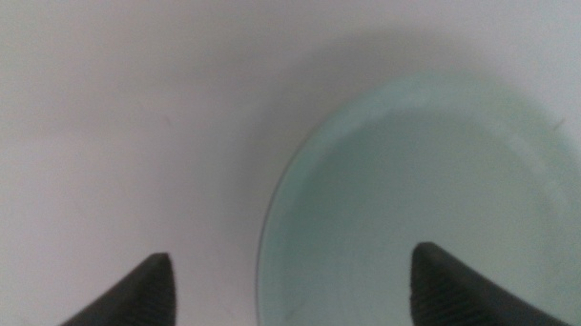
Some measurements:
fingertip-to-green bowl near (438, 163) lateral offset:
0.079 m right
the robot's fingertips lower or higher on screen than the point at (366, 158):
lower
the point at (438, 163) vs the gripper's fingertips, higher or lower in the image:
higher
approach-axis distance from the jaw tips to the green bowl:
0.116 m
